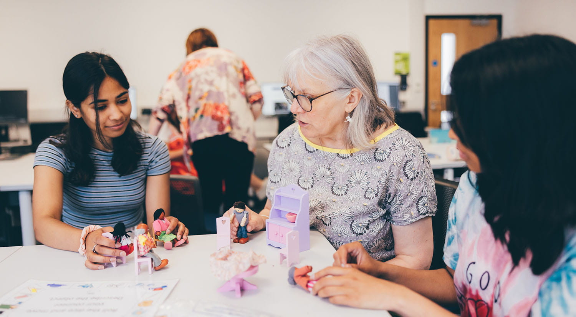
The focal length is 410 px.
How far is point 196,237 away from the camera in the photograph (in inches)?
53.2

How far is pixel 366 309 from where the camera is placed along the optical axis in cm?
87

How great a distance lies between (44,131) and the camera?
12.8 ft

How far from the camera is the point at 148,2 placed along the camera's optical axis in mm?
4715

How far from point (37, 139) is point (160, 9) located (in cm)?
200

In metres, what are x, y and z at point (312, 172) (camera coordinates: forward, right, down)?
(1.45, 0.09, 0.05)

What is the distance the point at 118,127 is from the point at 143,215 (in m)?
0.44

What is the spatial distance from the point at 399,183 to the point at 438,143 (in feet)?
7.76

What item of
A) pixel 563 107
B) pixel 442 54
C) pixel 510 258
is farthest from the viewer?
pixel 442 54

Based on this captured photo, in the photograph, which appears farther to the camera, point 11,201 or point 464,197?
point 11,201

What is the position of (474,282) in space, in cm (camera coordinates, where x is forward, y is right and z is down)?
(95, 43, 29)

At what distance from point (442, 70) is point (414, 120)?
169cm

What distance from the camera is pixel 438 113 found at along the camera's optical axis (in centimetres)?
601

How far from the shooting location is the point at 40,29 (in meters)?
4.48

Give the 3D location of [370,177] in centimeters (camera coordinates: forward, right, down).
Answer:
(133, 27, 6)

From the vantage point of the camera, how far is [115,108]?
1.54 meters

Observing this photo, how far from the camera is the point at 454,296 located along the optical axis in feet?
3.51

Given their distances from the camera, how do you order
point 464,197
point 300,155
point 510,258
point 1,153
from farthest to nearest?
1. point 1,153
2. point 300,155
3. point 464,197
4. point 510,258

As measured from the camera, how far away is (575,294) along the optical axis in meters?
0.67

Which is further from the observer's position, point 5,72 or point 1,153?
point 5,72

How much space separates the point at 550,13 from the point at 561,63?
19.8 feet

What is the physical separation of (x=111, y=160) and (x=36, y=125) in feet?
9.33
